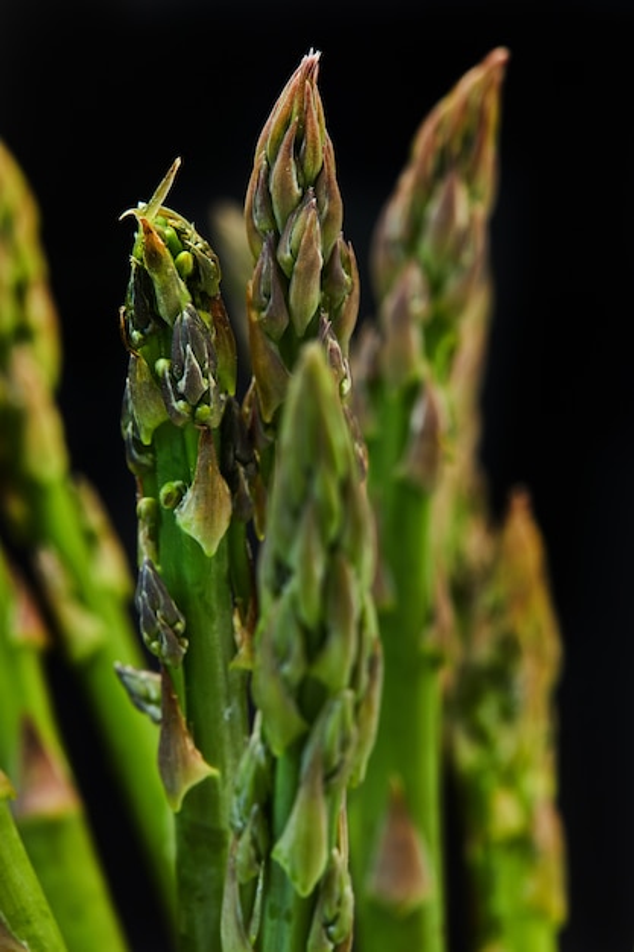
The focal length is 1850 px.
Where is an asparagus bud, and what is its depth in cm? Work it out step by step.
Location: (297, 241)
Opposite edges: (269, 423), (312, 52)
Apparent span = √((312 − 269)² + (423 − 52)²) = 373 px
Real span ≈ 4.4 cm
Distance = focal length × real span ÷ apparent span = 1850 × 4.4 ÷ 373 = 21.8 cm
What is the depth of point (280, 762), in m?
0.207
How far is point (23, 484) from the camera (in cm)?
29.8
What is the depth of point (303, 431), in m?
0.187
